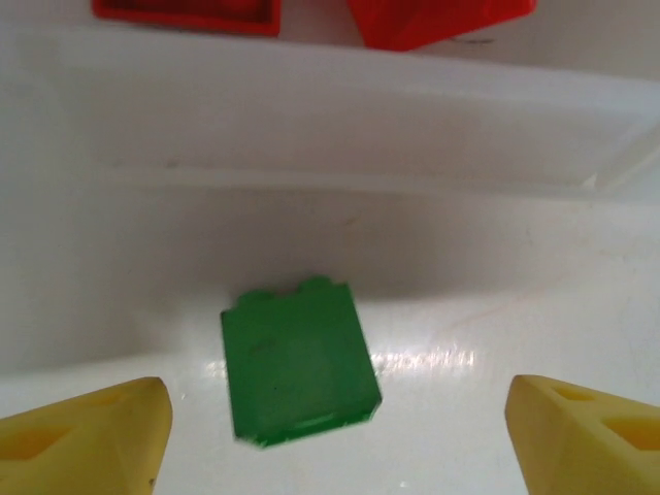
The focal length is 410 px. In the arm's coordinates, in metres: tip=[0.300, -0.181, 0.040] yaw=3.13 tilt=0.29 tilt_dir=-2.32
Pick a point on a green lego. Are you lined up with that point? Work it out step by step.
Green lego: pixel (299, 361)
Where the gripper would land: (337, 397)
Error right in the picture: about -0.008 m
Error up in the picture: about 0.010 m
Picture right, in the arm's axes = (cos(yaw), sin(yaw)) = (cos(3.13), sin(3.13)) = (-1.000, 0.012)
Picture up, in the arm's axes = (-sin(yaw), cos(yaw)) = (-0.012, -1.000)
Move = error right * picture right + error up * picture up = -0.008 * (-1.000, 0.012) + 0.010 * (-0.012, -1.000) = (0.008, -0.010) m
Goal = tip + move = (0.300, -0.181) + (0.008, -0.010) = (0.308, -0.191) m
Length of the move = sqrt(0.008^2 + (-0.010)^2) = 0.013 m
Lined up (within 0.02 m)? 0.013 < 0.02, so yes
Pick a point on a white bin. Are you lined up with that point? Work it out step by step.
White bin: pixel (330, 113)
Where the gripper would land: (337, 397)
Error right in the picture: about 0.003 m
Error up in the picture: about 0.064 m
Picture right, in the arm's axes = (cos(yaw), sin(yaw)) = (cos(3.13), sin(3.13)) = (-1.000, 0.012)
Picture up, in the arm's axes = (-sin(yaw), cos(yaw)) = (-0.012, -1.000)
Move = error right * picture right + error up * picture up = 0.003 * (-1.000, 0.012) + 0.064 * (-0.012, -1.000) = (-0.004, -0.064) m
Goal = tip + move = (0.300, -0.181) + (-0.004, -0.064) = (0.296, -0.245) m
Length of the move = sqrt((-0.004)^2 + (-0.064)^2) = 0.064 m
Lined up (within 0.02 m)? 0.064 >= 0.02, so no
